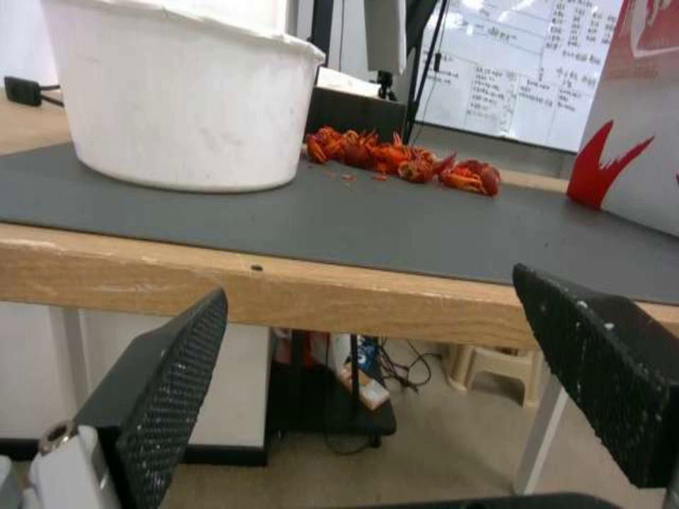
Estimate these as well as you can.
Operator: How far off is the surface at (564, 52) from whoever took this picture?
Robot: 247.7 centimeters
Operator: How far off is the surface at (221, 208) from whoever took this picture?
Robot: 23.1 centimeters
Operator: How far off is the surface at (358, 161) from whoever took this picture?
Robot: 47.4 centimeters
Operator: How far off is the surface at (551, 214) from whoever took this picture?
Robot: 41.1 centimeters
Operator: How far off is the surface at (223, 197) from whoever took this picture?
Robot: 25.4 centimeters
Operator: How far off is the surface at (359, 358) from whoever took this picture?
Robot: 136.3 centimeters
